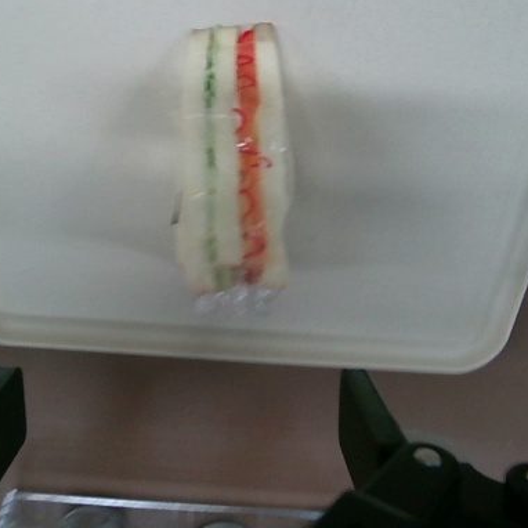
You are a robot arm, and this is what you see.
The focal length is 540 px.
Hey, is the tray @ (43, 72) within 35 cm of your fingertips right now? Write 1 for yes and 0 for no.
1
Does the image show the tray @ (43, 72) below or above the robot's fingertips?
above
